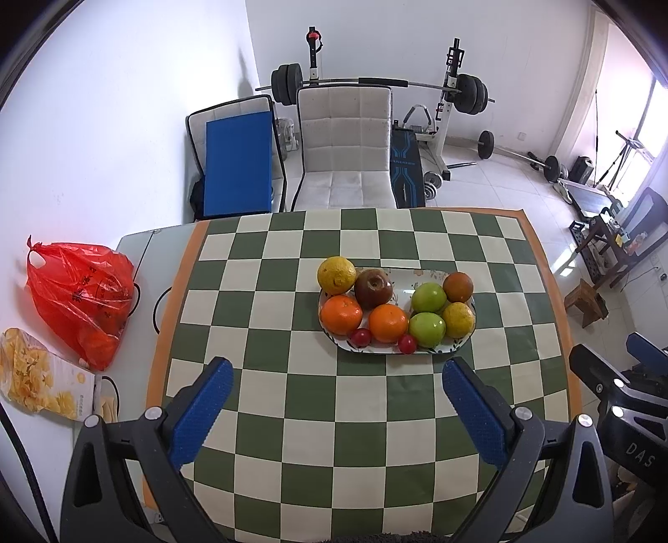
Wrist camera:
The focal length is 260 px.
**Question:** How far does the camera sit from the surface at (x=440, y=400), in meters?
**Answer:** 0.354 m

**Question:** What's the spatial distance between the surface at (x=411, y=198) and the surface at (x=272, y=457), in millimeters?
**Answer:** 1464 mm

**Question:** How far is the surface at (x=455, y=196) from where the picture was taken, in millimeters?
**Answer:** 1617 mm

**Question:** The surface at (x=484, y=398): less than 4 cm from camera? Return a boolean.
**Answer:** false

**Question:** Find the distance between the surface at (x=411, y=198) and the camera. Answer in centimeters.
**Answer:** 143.0 cm

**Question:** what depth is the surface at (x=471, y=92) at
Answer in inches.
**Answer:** 46.4 in

